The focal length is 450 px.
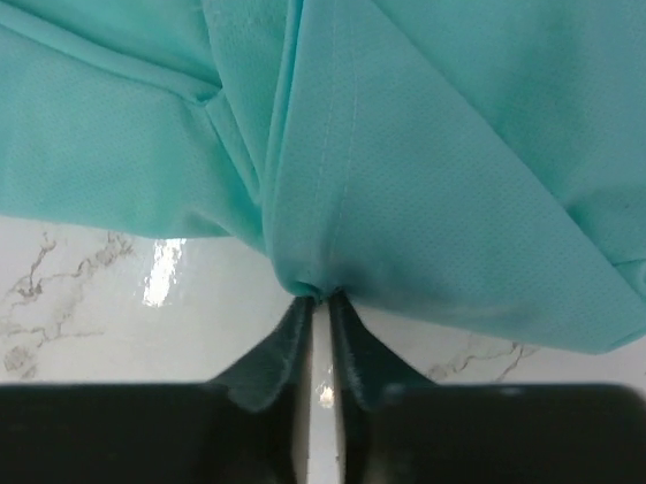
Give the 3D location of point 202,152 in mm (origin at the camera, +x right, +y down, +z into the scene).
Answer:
(-37, -27, 137)

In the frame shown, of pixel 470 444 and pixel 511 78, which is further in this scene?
pixel 511 78

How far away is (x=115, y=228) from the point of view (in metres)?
0.148

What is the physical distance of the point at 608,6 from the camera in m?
0.122

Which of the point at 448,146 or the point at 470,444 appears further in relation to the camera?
the point at 448,146

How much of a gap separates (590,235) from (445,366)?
64 millimetres

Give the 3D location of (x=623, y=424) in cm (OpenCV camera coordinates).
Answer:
(2.1, 1.3, 3.2)

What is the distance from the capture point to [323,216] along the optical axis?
0.417 ft

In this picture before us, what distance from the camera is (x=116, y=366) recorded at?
16.5 centimetres

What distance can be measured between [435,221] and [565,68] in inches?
2.26

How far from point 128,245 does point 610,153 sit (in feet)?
0.506

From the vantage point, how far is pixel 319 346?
0.157 meters

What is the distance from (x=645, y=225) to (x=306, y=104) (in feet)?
0.349

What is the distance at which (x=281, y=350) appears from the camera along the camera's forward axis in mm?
96

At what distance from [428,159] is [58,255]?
129 millimetres

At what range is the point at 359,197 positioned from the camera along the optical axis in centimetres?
12.6

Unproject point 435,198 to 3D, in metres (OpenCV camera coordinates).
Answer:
(0.032, -0.013, 0.128)

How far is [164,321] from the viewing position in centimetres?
16.0

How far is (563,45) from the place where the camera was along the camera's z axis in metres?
0.125

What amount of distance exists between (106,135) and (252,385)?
101 millimetres
